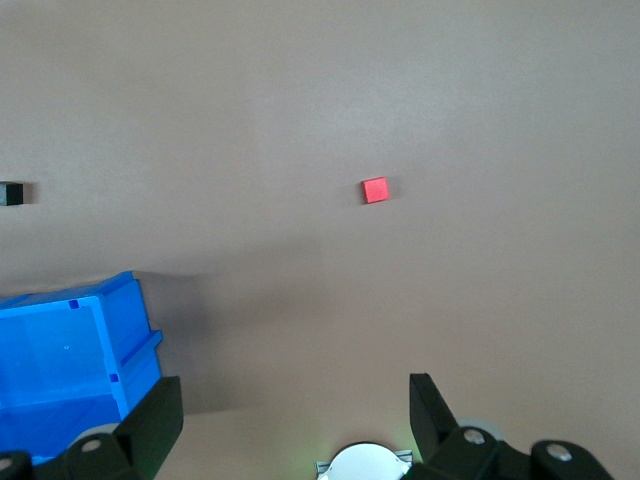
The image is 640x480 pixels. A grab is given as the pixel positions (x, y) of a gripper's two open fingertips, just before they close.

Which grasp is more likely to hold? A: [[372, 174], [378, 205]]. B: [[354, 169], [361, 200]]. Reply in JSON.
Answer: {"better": "A", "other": "slips"}

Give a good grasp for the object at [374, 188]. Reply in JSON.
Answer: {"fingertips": [[358, 193], [391, 186]]}

